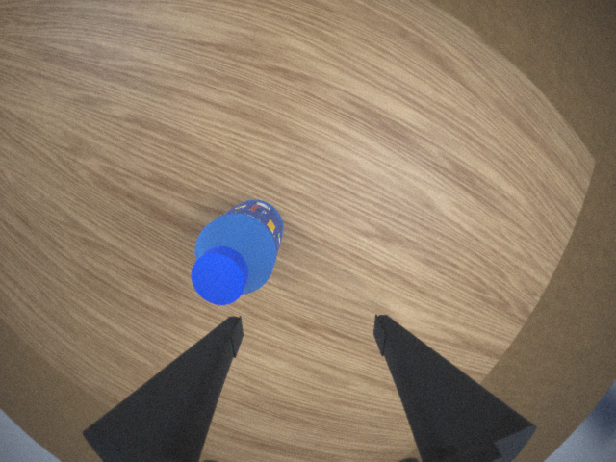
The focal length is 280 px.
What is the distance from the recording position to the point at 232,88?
0.226m

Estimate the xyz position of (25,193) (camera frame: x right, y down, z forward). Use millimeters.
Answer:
(-397, -52, 239)

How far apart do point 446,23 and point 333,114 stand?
17.0 cm

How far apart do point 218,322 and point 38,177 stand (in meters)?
0.314

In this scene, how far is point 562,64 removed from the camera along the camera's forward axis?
793 millimetres

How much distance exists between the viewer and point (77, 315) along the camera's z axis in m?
0.282

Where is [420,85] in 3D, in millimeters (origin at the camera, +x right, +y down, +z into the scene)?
(109, -141, 227)

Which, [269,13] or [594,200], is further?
[594,200]

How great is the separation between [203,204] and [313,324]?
16.7 cm

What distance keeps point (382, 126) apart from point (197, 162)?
0.176 m

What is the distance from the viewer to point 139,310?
0.913ft

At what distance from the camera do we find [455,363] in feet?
1.003

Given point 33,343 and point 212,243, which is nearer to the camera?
point 212,243

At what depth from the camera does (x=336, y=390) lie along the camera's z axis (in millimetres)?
308

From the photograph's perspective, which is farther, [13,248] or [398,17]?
[13,248]

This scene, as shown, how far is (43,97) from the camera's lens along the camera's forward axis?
0.691ft

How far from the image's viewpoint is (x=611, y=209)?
0.977m
